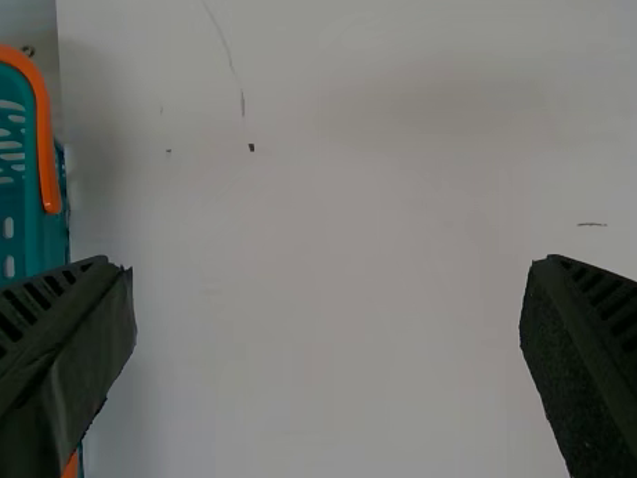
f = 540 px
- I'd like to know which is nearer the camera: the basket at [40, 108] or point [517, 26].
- the basket at [40, 108]
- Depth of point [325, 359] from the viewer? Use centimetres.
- 35.9 cm
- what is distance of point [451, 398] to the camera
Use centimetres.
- 35.4 cm
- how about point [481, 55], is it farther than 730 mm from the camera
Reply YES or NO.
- NO
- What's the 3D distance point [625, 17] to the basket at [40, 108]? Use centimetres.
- 44.9 cm
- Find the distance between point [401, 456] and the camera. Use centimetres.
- 34.5 cm
